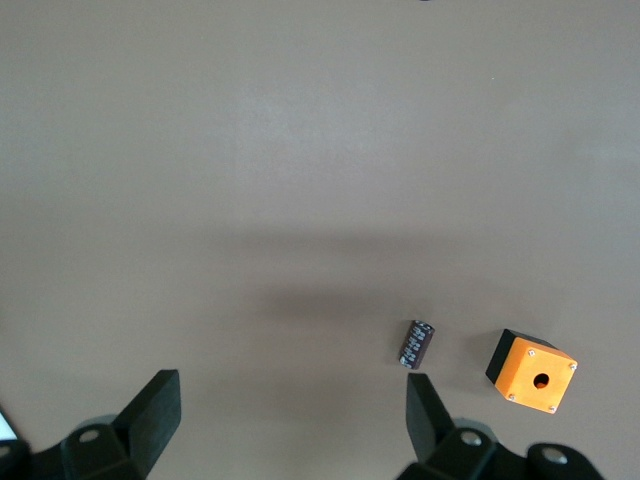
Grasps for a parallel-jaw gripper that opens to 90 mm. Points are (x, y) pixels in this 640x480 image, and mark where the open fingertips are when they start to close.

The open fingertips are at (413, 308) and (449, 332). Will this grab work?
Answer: No

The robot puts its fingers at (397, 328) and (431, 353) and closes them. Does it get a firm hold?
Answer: Yes

